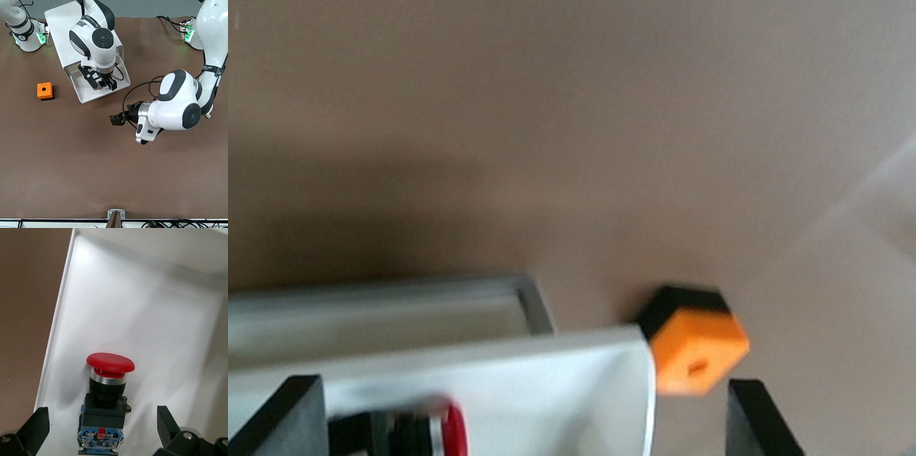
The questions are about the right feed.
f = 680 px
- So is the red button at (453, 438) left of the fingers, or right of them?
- left
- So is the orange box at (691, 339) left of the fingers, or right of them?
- right
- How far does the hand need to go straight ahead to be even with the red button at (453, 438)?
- 176 millimetres
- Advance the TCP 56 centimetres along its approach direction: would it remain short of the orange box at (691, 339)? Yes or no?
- no
